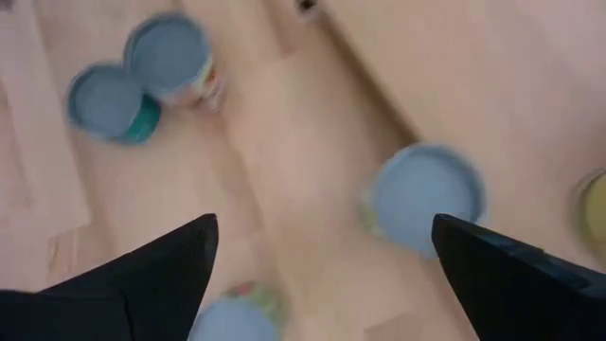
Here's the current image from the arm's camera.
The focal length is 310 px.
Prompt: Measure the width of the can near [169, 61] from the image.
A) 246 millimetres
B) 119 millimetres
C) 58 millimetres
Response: C

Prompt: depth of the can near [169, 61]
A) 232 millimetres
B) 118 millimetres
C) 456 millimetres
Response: A

